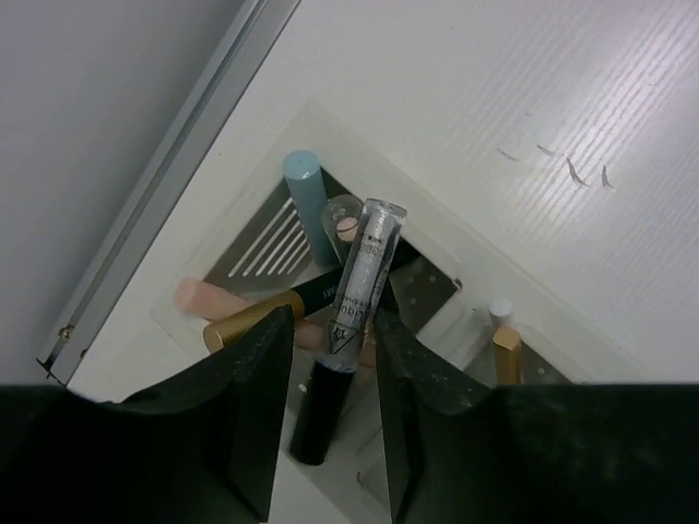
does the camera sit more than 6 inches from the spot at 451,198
Yes
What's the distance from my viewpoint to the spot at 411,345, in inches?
Approximately 4.1 inches
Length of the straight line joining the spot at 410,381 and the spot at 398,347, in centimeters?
Approximately 2.2 centimeters
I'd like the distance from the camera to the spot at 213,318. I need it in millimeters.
Approximately 165 millimeters
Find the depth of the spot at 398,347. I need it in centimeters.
Approximately 10.4 centimeters
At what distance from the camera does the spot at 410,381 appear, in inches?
Approximately 3.2 inches
